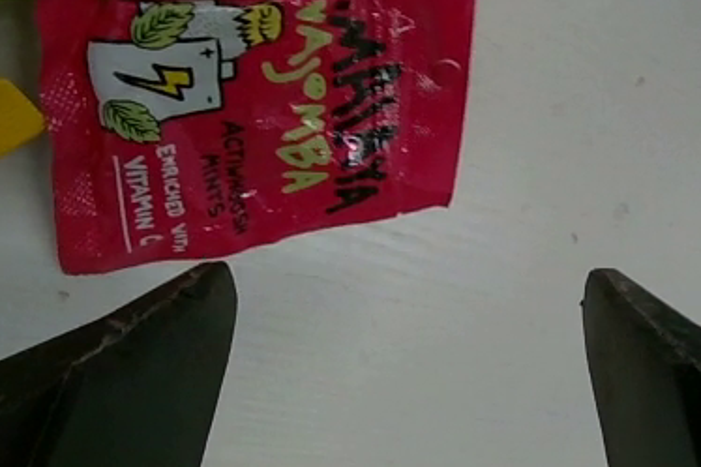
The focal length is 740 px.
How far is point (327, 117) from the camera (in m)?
0.18
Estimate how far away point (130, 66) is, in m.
0.15
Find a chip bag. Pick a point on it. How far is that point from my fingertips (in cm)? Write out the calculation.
Where the fingertips would meet: at (405, 283), depth ≈ 14.9 cm
Chip bag: at (268, 109), depth ≈ 17.1 cm
Ahead = object depth - fingertip depth = 17.1 - 14.9 = 2.2 cm
Right of the fingertips ≈ -3.3 cm
Down from the fingertips ≈ -3.8 cm
Straight-line distance = sqrt(ahead^2 + right^2 + down^2) = sqrt(2.2^2 + (-3.3)^2 + (-3.8)^2) = 5.5 cm
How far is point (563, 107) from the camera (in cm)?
22.5
